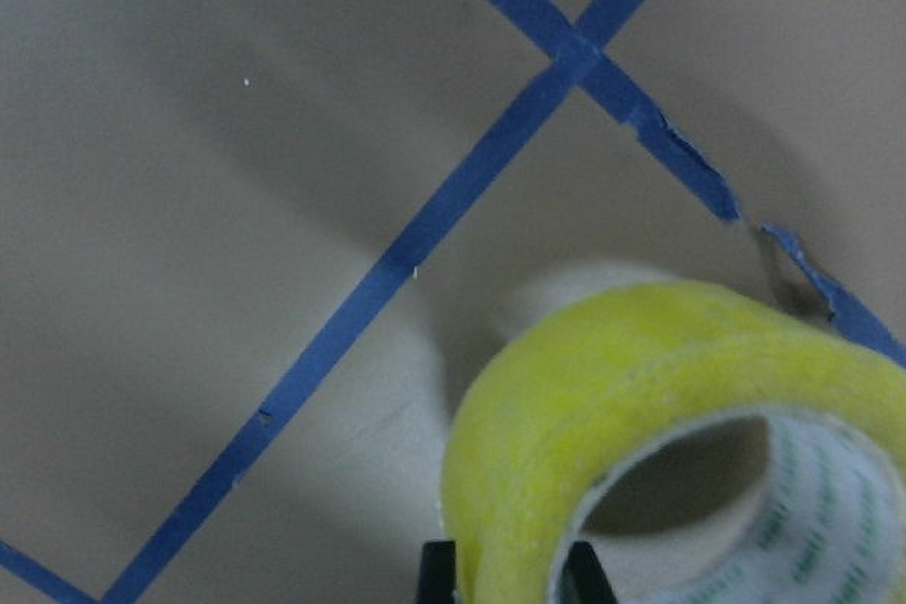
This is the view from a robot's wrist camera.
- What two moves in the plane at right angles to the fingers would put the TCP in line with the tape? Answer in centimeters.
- Right: 2.6 cm; up: 5.3 cm.
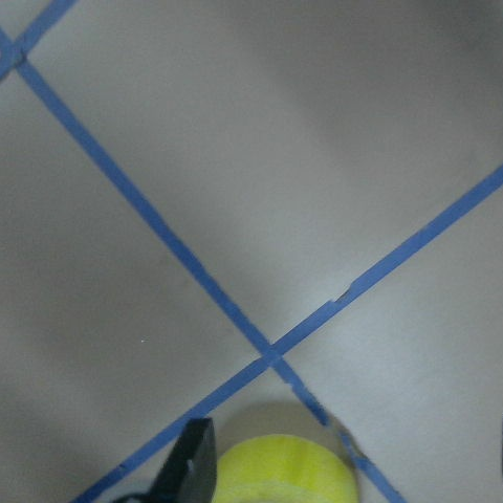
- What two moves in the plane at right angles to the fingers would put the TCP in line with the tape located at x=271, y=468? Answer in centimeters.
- Left: 4.2 cm; down: 8.7 cm.
